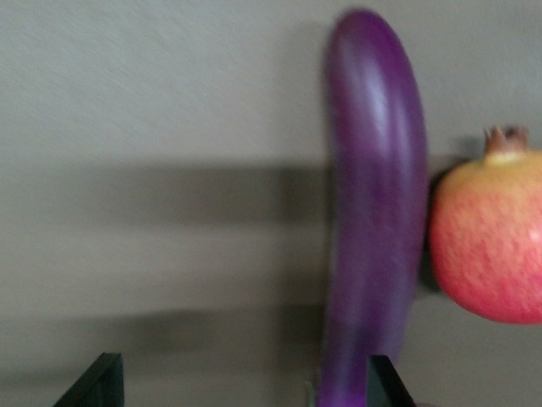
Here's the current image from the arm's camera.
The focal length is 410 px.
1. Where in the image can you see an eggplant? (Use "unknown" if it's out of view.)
[375, 247]
